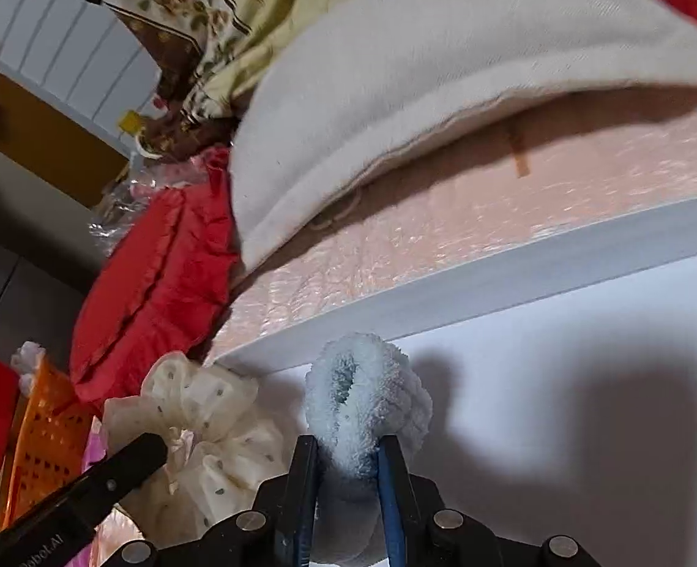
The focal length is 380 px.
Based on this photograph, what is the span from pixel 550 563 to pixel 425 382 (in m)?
0.117

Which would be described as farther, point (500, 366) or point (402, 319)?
point (402, 319)

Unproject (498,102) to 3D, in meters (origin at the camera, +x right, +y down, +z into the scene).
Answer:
(0.079, -0.100, 0.176)

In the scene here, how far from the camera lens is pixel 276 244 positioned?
0.280 metres

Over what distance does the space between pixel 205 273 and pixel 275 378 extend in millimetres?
112

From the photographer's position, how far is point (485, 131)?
244 mm

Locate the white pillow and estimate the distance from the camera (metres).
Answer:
(459, 59), 0.180 metres

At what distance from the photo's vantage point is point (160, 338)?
27.0 cm

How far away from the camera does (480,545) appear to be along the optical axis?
60mm

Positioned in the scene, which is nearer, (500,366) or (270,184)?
(500,366)

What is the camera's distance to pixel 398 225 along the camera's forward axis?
24.4 centimetres

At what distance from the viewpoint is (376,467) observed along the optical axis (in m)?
0.103

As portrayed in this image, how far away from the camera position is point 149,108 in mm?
921

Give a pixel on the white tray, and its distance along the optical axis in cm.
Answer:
(642, 359), 11.2 cm

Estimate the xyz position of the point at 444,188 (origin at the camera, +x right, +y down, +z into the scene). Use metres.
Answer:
(0.062, -0.063, 0.237)

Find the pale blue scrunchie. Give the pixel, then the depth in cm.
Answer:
(367,401), 11.1 cm

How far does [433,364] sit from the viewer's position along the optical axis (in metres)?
0.171

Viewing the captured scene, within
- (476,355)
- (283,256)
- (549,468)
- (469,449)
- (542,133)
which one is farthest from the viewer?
(283,256)

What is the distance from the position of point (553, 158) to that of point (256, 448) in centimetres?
23.0

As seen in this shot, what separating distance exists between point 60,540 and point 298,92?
0.938 ft
